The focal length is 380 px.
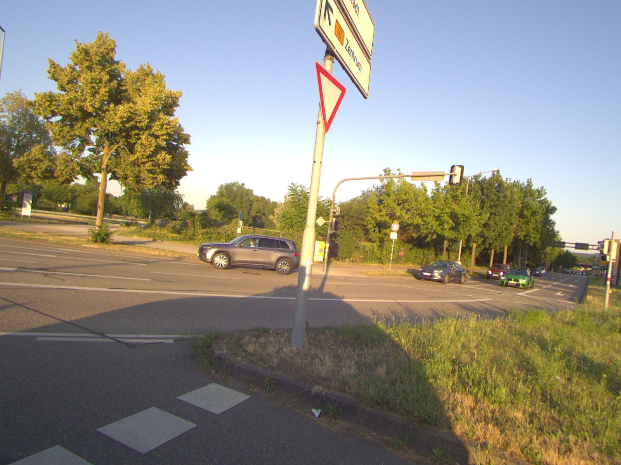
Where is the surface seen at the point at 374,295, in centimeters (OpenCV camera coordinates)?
(229, 216, 1347)

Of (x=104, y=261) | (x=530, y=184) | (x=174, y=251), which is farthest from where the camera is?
(x=530, y=184)

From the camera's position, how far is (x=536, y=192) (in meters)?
56.1

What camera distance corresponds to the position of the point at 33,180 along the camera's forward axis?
1975 centimetres

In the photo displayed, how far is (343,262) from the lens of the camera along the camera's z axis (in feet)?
100.0

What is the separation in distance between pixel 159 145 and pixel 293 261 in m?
8.98

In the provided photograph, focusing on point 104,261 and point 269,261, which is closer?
point 104,261

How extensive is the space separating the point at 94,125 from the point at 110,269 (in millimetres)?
10132

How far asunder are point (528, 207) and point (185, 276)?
54.4m

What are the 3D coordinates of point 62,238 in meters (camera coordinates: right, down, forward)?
(-13.69, 0.32, 21.60)

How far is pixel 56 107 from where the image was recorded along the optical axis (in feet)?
62.6

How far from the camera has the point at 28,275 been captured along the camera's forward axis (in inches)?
356

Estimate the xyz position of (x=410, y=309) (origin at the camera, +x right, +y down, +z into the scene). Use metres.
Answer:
(2.89, 2.13, 10.88)

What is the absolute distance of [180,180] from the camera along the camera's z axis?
79.7 feet

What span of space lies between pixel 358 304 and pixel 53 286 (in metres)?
7.18

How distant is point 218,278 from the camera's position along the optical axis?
13143 mm

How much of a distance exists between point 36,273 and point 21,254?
4824 mm

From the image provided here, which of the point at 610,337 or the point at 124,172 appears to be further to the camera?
the point at 124,172

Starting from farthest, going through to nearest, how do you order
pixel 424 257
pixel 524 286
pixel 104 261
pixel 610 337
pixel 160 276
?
pixel 424 257
pixel 524 286
pixel 104 261
pixel 160 276
pixel 610 337

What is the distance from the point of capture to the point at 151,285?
9.86 meters

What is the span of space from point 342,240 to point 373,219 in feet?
11.1

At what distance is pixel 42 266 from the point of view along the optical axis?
10804 millimetres

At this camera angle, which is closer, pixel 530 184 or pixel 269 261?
pixel 269 261
